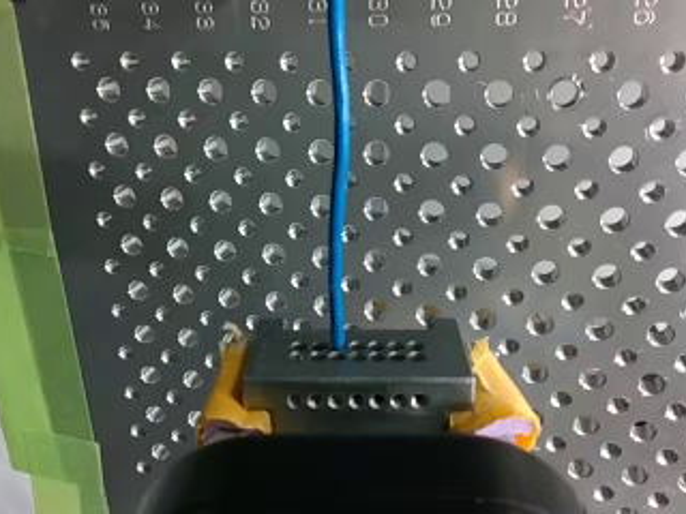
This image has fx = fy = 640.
**Question:** How far does the surface at (314,52) lie from the point of view of this shot? Tell me briefly.
**Answer:** 219 mm, roughly.

**Question:** Depth comparison between the surface at (464,110) and the surface at (91,198): which is farther? Answer in a sentence.
**Answer:** I think the surface at (91,198).

**Question:** Guess how far the surface at (485,22) is from the lens. Answer in a sentence.
**Answer:** The camera is 204 mm from the surface at (485,22).

**Question:** Camera-wise, the surface at (644,277) or the surface at (118,328), which is closer? Tell me briefly.
**Answer:** Going with the surface at (644,277).

**Question:** How far is the surface at (528,185) from me, looking through this camera? Answer in a sentence.
**Answer:** The surface at (528,185) sits about 220 mm away.

**Question:** Could you work out the distance between the surface at (314,52) and the surface at (485,22)? Tell me briefly.
**Answer:** Just about 56 mm.

**Question:** Using depth, how far is the surface at (528,185) from the surface at (118,328)? Tell me briefly.
**Answer:** Somewhere around 177 mm.

